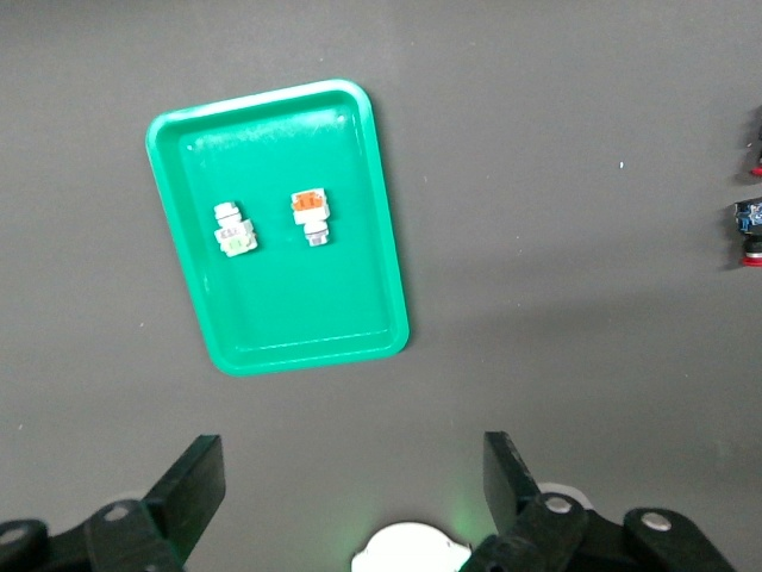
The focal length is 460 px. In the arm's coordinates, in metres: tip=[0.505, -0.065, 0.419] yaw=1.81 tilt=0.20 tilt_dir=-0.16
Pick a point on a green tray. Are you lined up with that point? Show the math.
Green tray: pixel (344, 263)
Going straight down, the gripper lands at: (402, 249)
Error right in the picture ≈ -0.072 m
Error up in the picture ≈ -0.018 m
Picture right, in the arm's axes = (cos(yaw), sin(yaw)) = (cos(1.81), sin(1.81)) = (-0.237, 0.972)
Picture up, in the arm's axes = (-sin(yaw), cos(yaw)) = (-0.972, -0.237)
Move = error right × picture right + error up × picture up = -0.072 × (-0.237, 0.972) + (-0.018) × (-0.972, -0.237) = (0.035, -0.066) m
New position = tip + move = (0.505, -0.065) + (0.035, -0.066) = (0.540, -0.131) m
Length of the move = √(0.035² + (-0.066)²) = 0.075 m
Lined up (within 0.02 m)? 0.075 ≥ 0.02, so no
